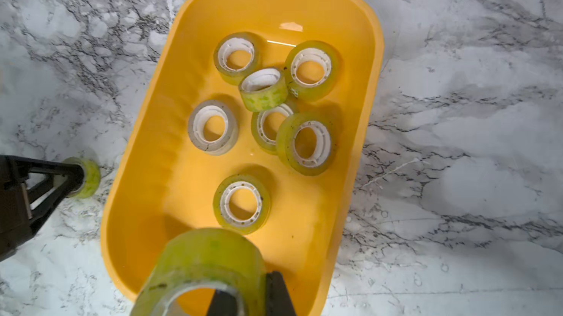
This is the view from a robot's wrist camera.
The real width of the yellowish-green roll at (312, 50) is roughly 4.8 centimetres.
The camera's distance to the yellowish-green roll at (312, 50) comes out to 23.2 centimetres.
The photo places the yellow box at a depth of 24.7 centimetres.
